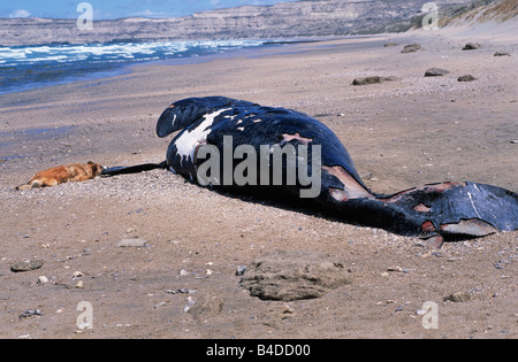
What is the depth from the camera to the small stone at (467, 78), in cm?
1220.3
